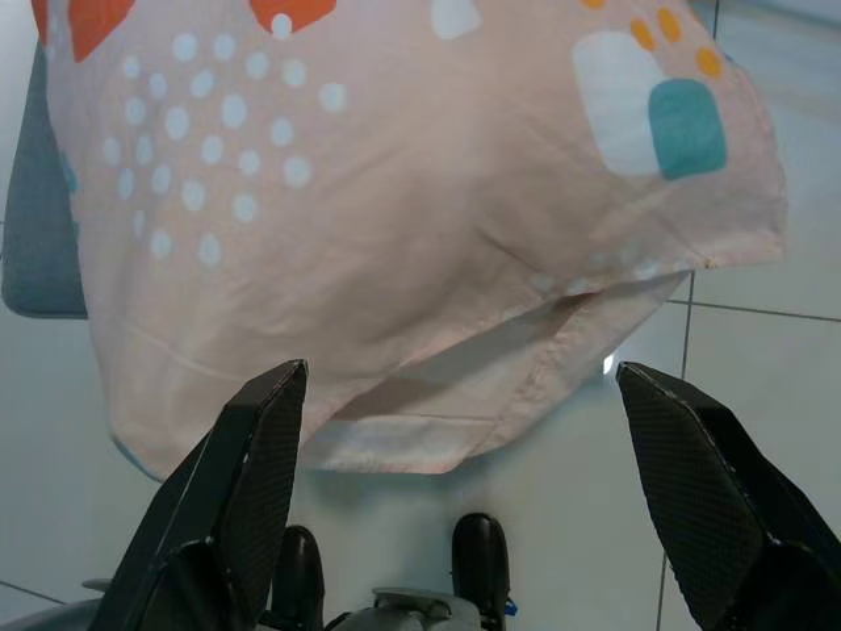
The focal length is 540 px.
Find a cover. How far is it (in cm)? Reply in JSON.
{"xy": [454, 416], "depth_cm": 40.4}
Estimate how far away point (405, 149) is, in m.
0.262
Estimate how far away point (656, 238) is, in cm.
30.8
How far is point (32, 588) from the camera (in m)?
0.840
